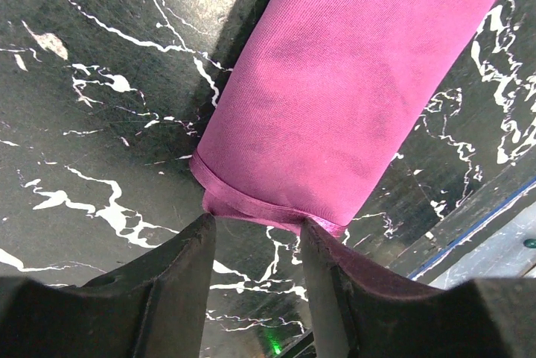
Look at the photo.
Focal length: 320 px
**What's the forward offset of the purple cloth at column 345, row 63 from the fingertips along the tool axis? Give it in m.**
0.026 m

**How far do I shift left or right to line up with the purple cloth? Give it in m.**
0.033 m right

